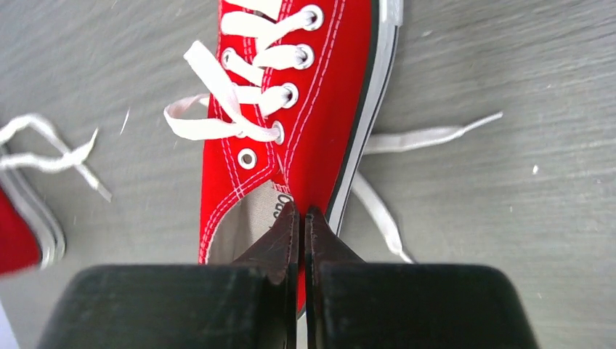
In this picture, how far from the camera is pixel (56, 249)?
(A) 140.9 cm (B) 71.4 cm (C) 36.2 cm (D) 277.8 cm
C
Please verify whether the lens is less than 10 cm from pixel (507, 135).
(A) No (B) Yes
A
What's the camera depth reading for pixel (270, 77)?
(A) 12.8 cm (B) 3.4 cm (C) 6.6 cm (D) 24.7 cm
A
What's the distance from my viewpoint to pixel (205, 191)?
(A) 15.2 cm (B) 10.7 cm (C) 7.5 cm (D) 21.7 cm
A
